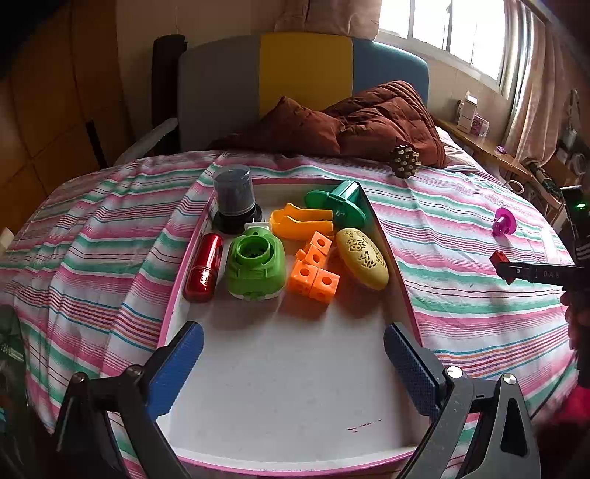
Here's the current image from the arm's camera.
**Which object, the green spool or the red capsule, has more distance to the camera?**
The green spool.

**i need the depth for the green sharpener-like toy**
0.172 metres.

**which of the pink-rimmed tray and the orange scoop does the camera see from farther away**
The orange scoop.

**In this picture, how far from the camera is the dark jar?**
0.227 metres.

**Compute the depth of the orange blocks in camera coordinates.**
0.190 metres.

